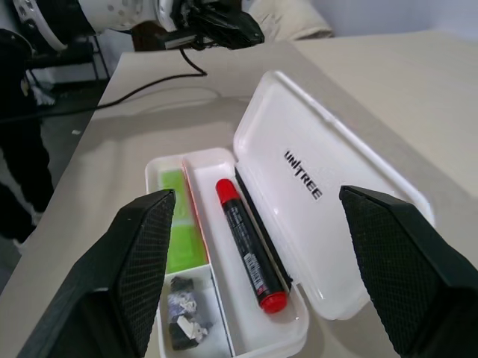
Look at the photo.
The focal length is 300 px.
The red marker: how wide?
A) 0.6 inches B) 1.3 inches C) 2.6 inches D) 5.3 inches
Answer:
A
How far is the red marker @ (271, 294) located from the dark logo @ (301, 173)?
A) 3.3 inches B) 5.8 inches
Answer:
A
